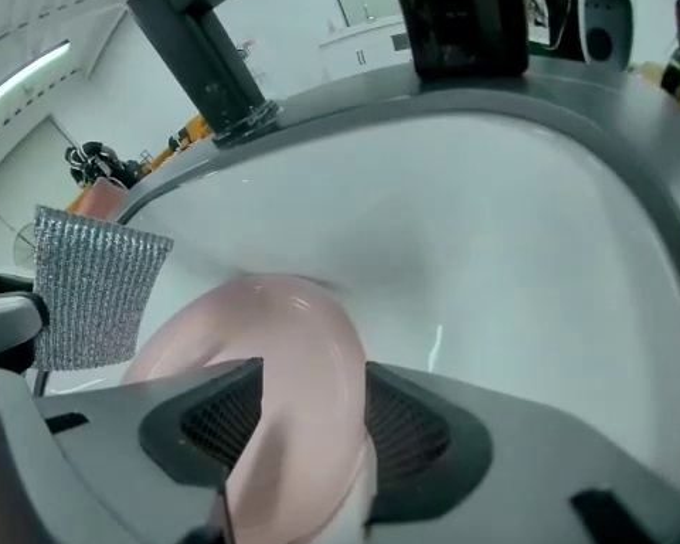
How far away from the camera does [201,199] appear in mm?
175

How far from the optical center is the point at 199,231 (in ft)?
0.68

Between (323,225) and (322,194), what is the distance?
0.082 ft

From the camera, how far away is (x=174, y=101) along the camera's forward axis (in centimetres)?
203.5

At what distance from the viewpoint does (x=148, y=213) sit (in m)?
0.21

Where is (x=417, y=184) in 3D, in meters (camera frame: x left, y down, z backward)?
(-0.048, -0.052, -0.123)

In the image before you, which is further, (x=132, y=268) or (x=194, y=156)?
(x=194, y=156)

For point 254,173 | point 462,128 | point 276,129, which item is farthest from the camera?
point 254,173

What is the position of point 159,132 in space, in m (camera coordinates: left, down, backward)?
(2.992, -2.374, -2.445)

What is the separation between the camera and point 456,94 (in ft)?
0.27

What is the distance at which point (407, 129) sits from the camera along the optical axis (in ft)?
0.34

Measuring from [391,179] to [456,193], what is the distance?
40 millimetres

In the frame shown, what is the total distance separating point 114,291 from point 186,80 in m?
0.17

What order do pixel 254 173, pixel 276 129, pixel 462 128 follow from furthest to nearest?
pixel 254 173 > pixel 276 129 > pixel 462 128

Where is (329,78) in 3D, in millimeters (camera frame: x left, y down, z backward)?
(47, -1839, -1613)

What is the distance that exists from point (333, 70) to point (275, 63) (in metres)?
0.71

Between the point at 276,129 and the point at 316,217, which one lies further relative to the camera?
the point at 316,217

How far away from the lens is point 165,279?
24.1 centimetres

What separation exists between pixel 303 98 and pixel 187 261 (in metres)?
0.23

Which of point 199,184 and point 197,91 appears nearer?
point 197,91

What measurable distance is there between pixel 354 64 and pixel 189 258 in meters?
2.24

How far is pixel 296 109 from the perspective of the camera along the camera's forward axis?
0.434 feet

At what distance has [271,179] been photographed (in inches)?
5.75
